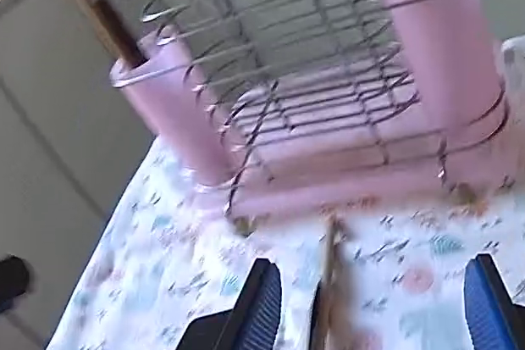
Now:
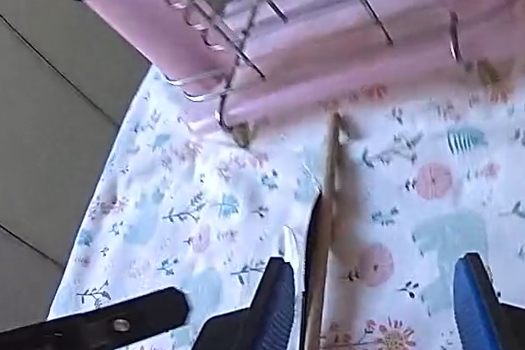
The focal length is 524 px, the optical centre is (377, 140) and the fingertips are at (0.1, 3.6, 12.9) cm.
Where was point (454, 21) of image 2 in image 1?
[443, 149]
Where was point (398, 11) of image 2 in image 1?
[397, 137]
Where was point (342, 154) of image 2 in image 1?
[338, 252]
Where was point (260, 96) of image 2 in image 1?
[264, 194]
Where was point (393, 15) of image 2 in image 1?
[392, 140]
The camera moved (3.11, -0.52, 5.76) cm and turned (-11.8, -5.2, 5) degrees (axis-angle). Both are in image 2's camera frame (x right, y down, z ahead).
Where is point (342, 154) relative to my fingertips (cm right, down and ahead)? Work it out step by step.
Match in image 1: (338, 252)
Lens distortion: small
Corrected for the turn = (338, 252) rotated by (11.8, 5.2, -5) degrees = (391, 143)
Parallax in x = 391 - 342 = 49 px
Pixels from centre = 391 - 377 = 14 px
Depth = (focal length * move right - pixels from centre * move ahead) / parallax = (524 * 3.11 - 14 * 5.76) / 49 = (1629.64 - 80.64) / 49 = 1549 / 49 = 31.6 cm
Right of the camera = (x - centre x) * depth / focal length = (342 - 377) * 31.6 / 524 = -2.1 cm
Down from the camera = (y - centre y) * depth / focal length = (154 - 140) * 31.6 / 524 = 0.8 cm
From the fingertips = (right, down, depth) - fingertips = (-2.1, 0.8, 31.6) - (0.1, 3.6, 12.9) = (-2.2, -2.8, 18.7) cm
Between the fingers? no
